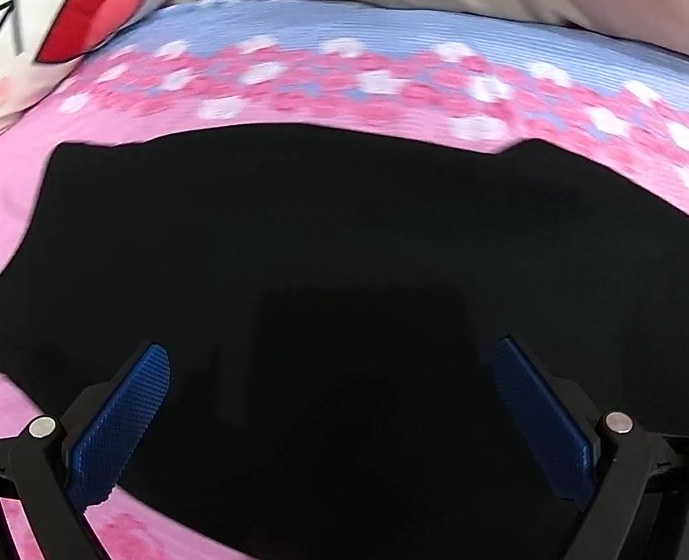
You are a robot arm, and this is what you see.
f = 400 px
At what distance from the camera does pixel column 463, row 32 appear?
Somewhere near 33.1 centimetres.
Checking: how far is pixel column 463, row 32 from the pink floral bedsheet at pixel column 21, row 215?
Best guess: 44.2 centimetres.
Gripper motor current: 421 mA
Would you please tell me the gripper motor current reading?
The gripper motor current reading is 421 mA.
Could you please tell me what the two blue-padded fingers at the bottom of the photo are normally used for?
Gripping objects
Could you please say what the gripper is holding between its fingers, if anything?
Nothing
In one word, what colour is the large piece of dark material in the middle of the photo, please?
Black
